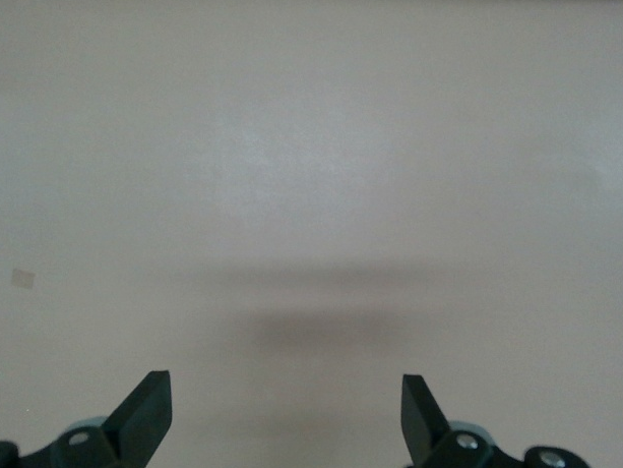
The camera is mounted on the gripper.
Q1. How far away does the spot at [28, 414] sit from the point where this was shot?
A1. ~22.3 inches.

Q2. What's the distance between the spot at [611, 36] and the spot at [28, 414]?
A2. ~39.1 inches.

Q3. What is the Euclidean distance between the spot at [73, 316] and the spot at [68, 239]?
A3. ~4.3 inches.

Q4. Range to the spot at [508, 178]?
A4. ~22.0 inches.

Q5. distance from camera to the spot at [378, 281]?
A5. ~22.2 inches.

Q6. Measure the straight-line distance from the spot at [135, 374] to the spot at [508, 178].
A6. ~23.9 inches.

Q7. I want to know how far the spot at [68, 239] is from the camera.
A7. ~21.6 inches.

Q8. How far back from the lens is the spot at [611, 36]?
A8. ~21.6 inches.

